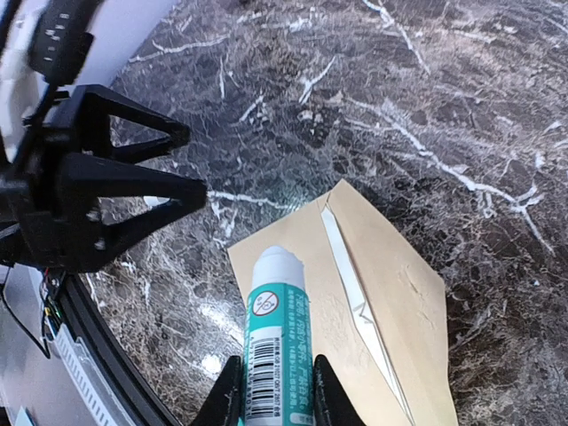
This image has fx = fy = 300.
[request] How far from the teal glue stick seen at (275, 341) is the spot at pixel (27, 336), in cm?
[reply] Roughly 62.0 centimeters
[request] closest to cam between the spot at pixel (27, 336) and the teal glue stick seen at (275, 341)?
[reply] The teal glue stick seen at (275, 341)
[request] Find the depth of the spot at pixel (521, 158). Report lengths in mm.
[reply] Roughly 190 millimeters
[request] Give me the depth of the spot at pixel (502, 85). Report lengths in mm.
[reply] Roughly 212 millimeters
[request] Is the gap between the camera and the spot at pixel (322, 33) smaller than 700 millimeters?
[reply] Yes
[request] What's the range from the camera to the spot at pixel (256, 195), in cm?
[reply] Roughly 28.8 centimeters
